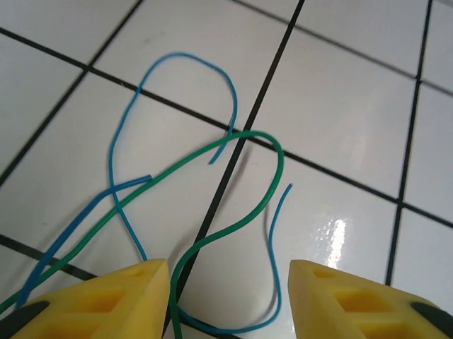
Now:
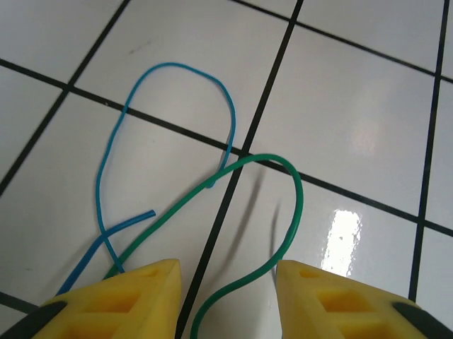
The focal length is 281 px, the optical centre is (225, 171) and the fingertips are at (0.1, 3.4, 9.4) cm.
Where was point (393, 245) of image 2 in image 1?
[374, 222]
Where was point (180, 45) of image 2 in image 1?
[189, 39]
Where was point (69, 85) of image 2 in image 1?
[88, 66]
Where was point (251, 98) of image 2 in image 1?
[252, 88]
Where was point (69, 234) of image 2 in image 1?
[80, 187]
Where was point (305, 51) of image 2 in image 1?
[303, 52]
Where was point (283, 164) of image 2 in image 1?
[271, 142]
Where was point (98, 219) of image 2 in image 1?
[110, 175]
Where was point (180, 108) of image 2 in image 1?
[188, 92]
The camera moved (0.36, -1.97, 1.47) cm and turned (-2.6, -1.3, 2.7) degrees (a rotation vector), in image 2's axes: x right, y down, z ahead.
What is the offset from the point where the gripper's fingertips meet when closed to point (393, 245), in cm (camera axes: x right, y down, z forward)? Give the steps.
Match in image 1: (374, 222)
Lens distortion: small
With the camera's turn undone = (374, 222) rotated by (2.6, 1.3, -2.7) degrees = (383, 202)
Disparity in y = 202 - 245 = -43 px
Pixels from centre = 202 - 171 = 31 px
Depth = (focal length · move down - pixels from centre · move ahead) / disparity = (281 · (-1.97) - 31 · 1.47) / (-43) = (-553.57 - 45.57) / (-43) = -599.14 / (-43) = 13.9 cm
Right of the camera ≈ 8.4 cm
Down from the camera ≈ 3.8 cm
From the fingertips = (right, down, depth) - fingertips = (8.4, 3.8, 13.9) - (0.1, 3.4, 9.4) = (8.3, 0.4, 4.5) cm
Between the fingers? no
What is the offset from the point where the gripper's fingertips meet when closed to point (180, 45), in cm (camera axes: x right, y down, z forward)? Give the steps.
Match in image 1: (189, 39)
Lens distortion: small
With the camera's turn undone = (189, 39) rotated by (2.6, 1.3, -2.7) degrees = (188, 25)
Disparity in y = 25 - 45 = -20 px
Pixels from centre = 25 - 171 = -146 px
Depth = (focal length · move down - pixels from centre · move ahead) / disparity = (281 · (-1.97) - (-146) · 1.47) / (-20) = (-553.57 - (-214.62)) / (-20) = -338.95 / (-20) = 16.9 cm
Right of the camera = (x - centre x) · depth / focal length = (180 - 225) · 16.9 / 281 = -2.7 cm
Down from the camera = (y - centre y) · depth / focal length = (45 - 171) · 16.9 / 281 = -7.6 cm
From the fingertips = (right, down, depth) - fingertips = (-2.7, -7.6, 16.9) - (0.1, 3.4, 9.4) = (-2.8, -11.0, 7.5) cm
Between the fingers? no
